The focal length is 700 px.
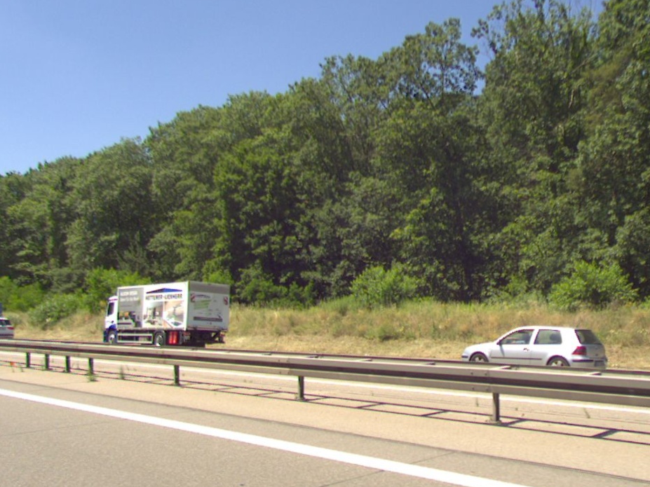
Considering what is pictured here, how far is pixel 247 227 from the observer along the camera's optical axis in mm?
66746

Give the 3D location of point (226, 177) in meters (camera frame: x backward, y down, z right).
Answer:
(-70.36, -6.12, -9.44)

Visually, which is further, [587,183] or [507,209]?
[507,209]

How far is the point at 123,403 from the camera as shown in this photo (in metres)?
11.9

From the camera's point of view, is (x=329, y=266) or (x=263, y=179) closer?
(x=329, y=266)

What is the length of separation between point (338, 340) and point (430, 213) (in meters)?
14.2

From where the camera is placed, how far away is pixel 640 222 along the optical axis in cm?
3908

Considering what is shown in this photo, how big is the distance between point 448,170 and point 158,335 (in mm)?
25340

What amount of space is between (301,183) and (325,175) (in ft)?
26.8

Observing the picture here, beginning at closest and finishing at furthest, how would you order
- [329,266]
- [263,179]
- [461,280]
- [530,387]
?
[530,387] < [461,280] < [329,266] < [263,179]

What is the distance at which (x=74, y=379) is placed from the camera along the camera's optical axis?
1729 centimetres

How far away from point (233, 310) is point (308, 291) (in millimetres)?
24728

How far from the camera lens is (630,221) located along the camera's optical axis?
38.2m

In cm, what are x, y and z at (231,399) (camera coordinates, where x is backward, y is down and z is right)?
(-1228, 265, -160)

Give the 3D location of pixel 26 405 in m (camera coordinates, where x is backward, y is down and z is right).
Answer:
(-12.16, 2.66, -4.95)

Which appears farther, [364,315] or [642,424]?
[364,315]

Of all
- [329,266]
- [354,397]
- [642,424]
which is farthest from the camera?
[329,266]

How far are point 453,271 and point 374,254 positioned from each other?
9.20m

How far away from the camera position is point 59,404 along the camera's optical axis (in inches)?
470

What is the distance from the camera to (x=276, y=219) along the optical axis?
65228 mm

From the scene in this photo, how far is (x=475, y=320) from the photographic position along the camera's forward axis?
35.4m

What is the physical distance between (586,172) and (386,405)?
35.0 m

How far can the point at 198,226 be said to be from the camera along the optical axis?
7810 centimetres
